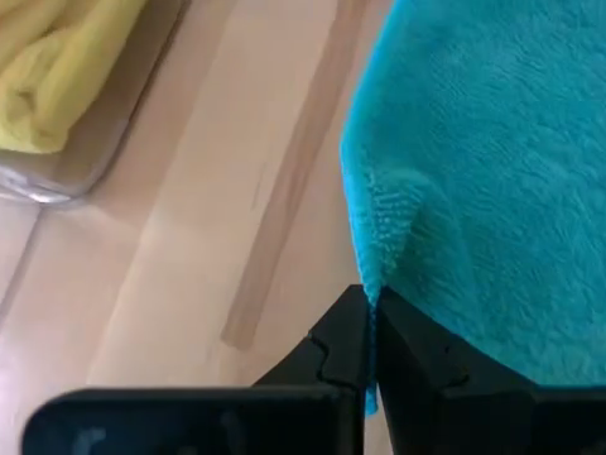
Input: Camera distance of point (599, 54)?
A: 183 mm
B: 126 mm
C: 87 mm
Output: B
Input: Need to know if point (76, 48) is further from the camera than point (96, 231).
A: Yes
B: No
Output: B
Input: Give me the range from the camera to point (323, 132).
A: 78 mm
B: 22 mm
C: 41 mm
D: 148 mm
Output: D
